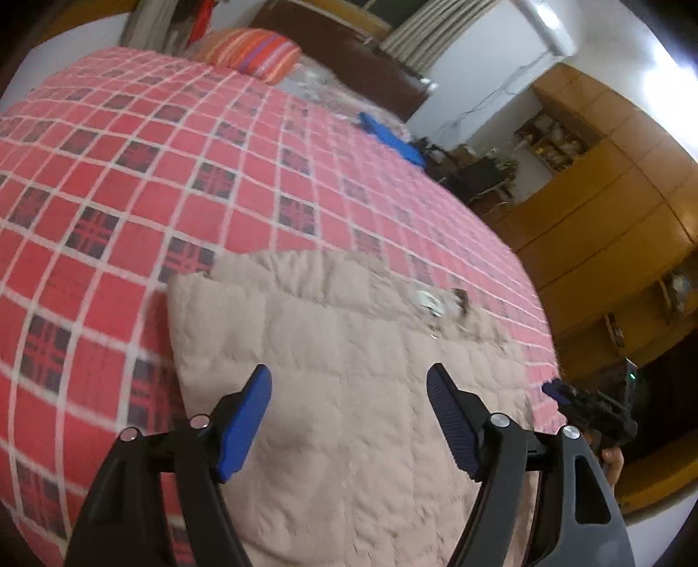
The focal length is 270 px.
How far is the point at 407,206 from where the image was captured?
0.460 metres

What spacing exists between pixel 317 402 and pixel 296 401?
16 millimetres

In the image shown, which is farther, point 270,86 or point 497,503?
point 270,86

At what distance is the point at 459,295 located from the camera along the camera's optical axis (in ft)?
1.302

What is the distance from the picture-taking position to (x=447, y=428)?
9.1 centimetres

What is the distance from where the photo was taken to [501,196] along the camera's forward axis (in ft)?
6.643

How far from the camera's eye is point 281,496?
0.416ft

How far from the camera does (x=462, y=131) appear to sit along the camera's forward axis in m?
2.451

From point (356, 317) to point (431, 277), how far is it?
0.623 feet

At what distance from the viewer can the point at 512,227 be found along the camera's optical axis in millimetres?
1884

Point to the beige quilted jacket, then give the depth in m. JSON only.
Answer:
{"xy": [350, 414], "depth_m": 0.188}

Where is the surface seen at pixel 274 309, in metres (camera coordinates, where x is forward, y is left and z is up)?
(0.197, 0.056, -0.010)

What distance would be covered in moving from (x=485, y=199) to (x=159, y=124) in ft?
8.394

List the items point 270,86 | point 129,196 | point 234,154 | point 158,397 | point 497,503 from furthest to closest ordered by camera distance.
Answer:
point 270,86, point 234,154, point 129,196, point 158,397, point 497,503

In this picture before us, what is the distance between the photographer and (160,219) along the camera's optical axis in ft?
0.594

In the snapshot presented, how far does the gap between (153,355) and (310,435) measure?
0.388 feet

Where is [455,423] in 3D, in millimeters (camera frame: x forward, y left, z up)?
(85, -39, -47)

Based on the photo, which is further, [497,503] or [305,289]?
[305,289]
